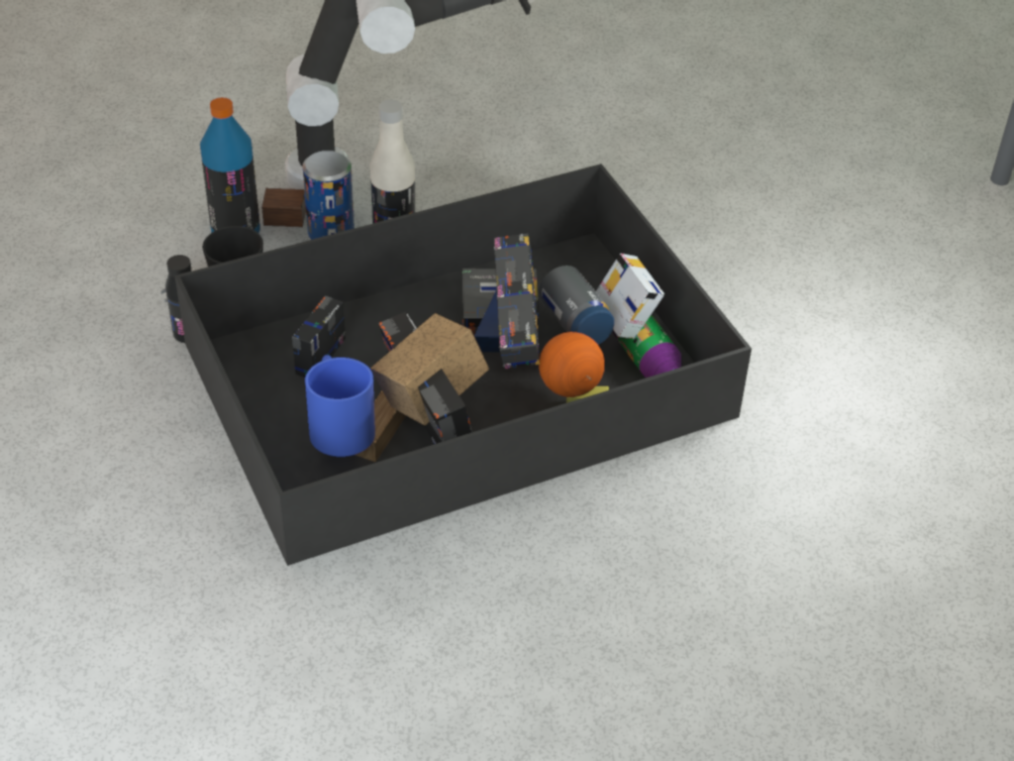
Prompt: Determine the distance from the box seen at <516, 301> to the point at <982, 497>. (in m)
Response: 0.61m.

Prompt: So how far away from us is the box seen at <516, 301> in this picture (m)?
Response: 2.01m.

Prompt: 0.8m: is the point at <982, 497> farther than that from the camera?
Response: Yep.

